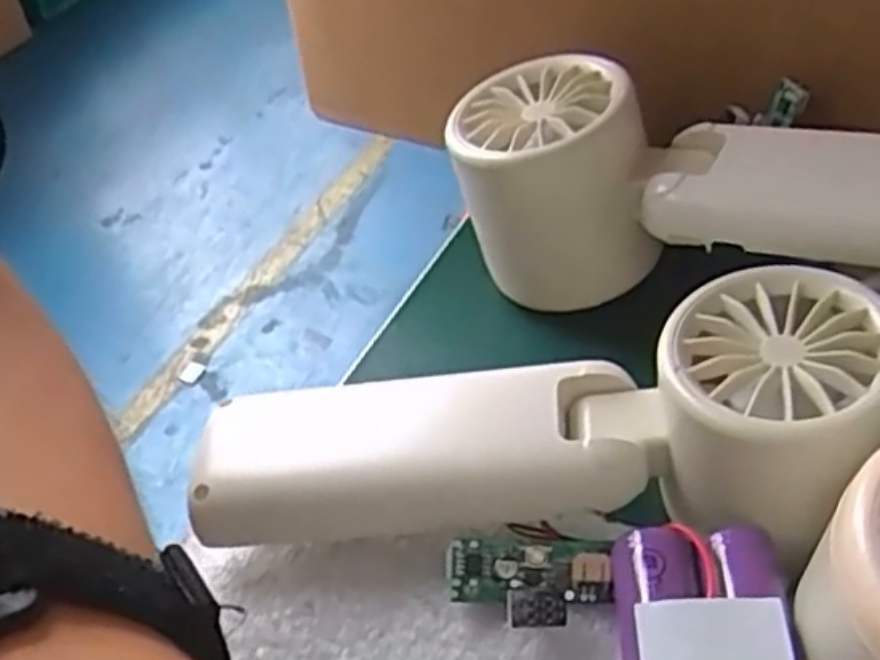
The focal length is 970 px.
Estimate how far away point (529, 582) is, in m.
0.210
